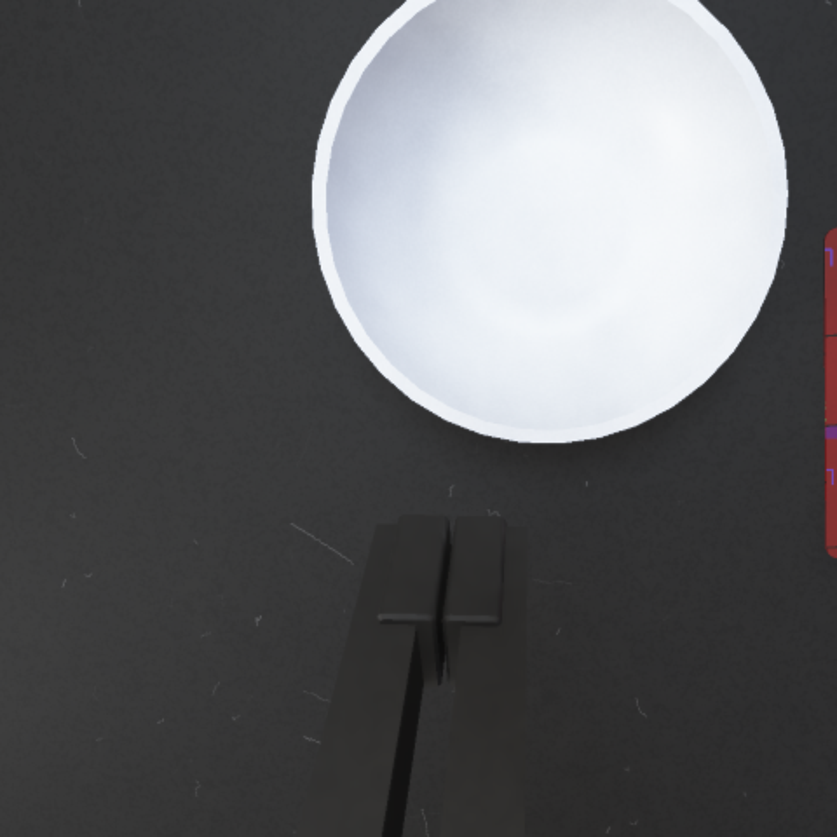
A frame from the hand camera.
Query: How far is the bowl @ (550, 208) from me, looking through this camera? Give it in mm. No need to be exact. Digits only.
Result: 164
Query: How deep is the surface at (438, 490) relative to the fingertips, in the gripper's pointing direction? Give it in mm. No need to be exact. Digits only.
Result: 62
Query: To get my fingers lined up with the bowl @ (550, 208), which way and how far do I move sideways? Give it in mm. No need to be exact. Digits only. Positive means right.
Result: 16
